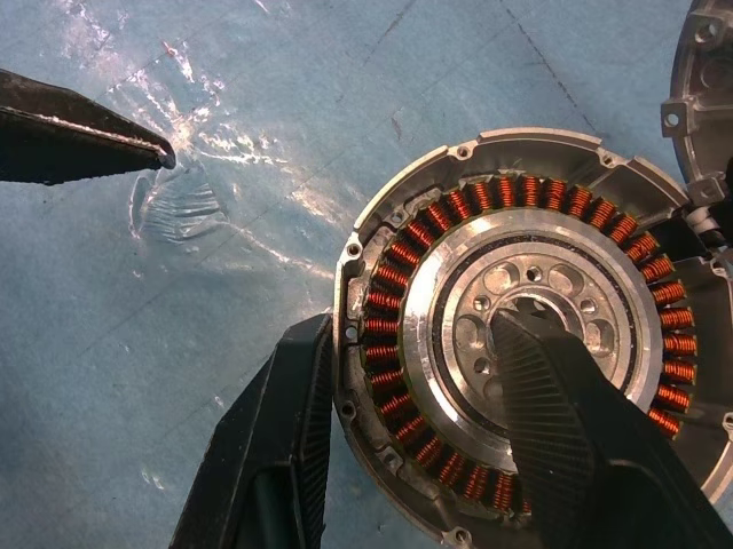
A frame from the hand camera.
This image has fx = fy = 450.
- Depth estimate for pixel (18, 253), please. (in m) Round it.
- 0.14 meters from the camera.
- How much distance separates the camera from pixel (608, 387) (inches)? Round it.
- Maybe 3 inches.
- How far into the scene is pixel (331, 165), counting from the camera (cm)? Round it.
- Its depth is about 15 centimeters.
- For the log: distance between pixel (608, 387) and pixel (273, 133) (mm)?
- Just about 126 millimeters.
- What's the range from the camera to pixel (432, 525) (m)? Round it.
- Around 0.09 meters.
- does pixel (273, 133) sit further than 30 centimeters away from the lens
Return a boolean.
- false
